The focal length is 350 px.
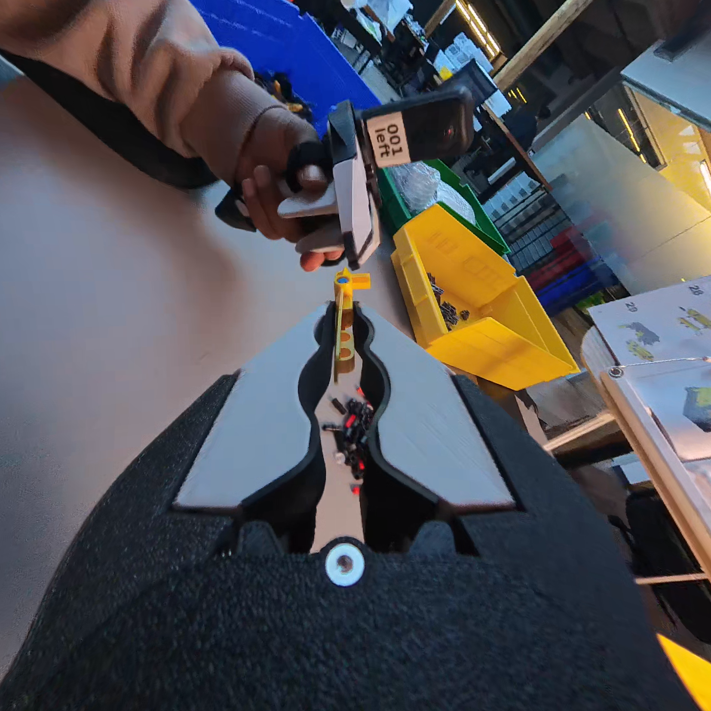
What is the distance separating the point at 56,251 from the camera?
0.206 meters

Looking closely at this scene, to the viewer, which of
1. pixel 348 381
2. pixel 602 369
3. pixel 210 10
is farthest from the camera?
pixel 210 10

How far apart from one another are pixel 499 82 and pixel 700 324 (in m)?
5.835

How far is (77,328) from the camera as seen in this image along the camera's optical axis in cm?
19.4

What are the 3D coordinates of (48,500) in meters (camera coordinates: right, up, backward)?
(-0.137, -0.064, -0.154)

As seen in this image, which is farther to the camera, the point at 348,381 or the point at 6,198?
the point at 348,381

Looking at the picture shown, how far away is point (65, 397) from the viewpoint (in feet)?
0.577

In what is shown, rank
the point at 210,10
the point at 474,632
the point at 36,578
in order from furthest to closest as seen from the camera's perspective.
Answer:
the point at 210,10, the point at 36,578, the point at 474,632

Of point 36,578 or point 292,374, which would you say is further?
point 36,578

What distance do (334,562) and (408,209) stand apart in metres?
0.598

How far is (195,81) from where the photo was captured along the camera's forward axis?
24.8cm

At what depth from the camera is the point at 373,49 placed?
2.084 m

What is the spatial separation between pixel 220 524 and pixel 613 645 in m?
0.060

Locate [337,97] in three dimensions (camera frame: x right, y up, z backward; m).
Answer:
(-0.035, 0.463, -0.599)

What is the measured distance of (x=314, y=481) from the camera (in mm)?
75

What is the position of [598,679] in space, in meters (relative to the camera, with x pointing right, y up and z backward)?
(0.029, -0.038, -0.044)

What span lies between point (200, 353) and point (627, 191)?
557.6cm

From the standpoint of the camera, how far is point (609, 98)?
16.071ft

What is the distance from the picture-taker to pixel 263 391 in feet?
0.293

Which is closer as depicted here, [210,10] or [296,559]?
[296,559]

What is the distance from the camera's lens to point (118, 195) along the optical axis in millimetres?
256

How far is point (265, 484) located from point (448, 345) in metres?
0.393

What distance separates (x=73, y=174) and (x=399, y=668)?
1.091 ft
